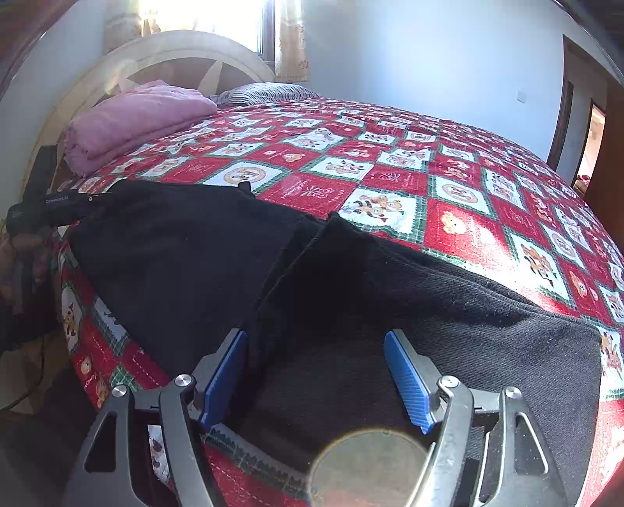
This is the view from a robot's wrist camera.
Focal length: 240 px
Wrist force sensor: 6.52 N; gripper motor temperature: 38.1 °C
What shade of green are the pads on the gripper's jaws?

They're blue, not green.

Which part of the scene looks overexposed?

The window at the top of the photo is washed out by bright light.

the depth at pixel (186, 190) (millimetres)?

226 mm

I need to know: is pixel (250, 407) nearer the camera than pixel (309, 221) is? (yes/no)

yes

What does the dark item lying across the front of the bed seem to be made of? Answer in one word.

Fabric

I want to know how far the striped pillow seen at (265, 94) is from the camera. I need it in millimetres.

1028 mm

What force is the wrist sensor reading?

6.52 N

Need to know if pixel (114, 272) is further from the camera than pixel (413, 216). (yes/no)

no

